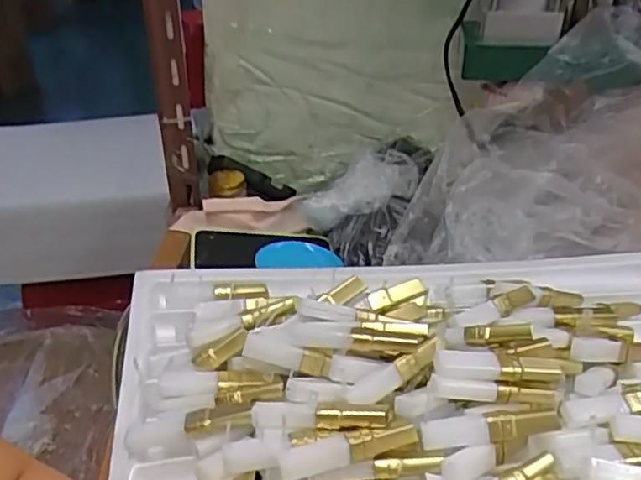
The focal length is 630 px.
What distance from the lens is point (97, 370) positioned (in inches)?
33.20

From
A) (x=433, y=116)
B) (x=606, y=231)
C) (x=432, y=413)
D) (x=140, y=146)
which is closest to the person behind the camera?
(x=432, y=413)

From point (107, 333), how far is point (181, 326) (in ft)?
1.73

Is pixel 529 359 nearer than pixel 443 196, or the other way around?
pixel 529 359

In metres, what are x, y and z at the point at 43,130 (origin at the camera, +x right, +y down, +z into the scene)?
(-0.515, -0.203, 1.157)

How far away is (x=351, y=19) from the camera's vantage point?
2.364 feet

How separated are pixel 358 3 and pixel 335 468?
53.3cm

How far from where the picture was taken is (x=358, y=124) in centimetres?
76.9

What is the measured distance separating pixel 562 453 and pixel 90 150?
1.02 m

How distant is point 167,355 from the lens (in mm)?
413

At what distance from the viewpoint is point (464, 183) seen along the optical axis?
1.934 ft

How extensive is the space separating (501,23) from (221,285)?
0.36 m

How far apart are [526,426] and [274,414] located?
137 mm

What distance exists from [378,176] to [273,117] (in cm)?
19.7

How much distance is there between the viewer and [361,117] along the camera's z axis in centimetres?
76.9

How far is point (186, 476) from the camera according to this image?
356mm

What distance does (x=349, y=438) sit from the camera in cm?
33.1

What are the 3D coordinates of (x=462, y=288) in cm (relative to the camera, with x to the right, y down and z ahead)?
(10.8, 3.7, 48.3)

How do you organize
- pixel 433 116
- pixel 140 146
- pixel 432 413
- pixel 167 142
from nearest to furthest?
pixel 432 413 < pixel 167 142 < pixel 433 116 < pixel 140 146

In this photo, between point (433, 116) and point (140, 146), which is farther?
point (140, 146)

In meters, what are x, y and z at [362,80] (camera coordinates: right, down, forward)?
(0.049, -0.187, 0.742)

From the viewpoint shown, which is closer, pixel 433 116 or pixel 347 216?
pixel 347 216

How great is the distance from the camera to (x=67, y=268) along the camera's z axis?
944 mm
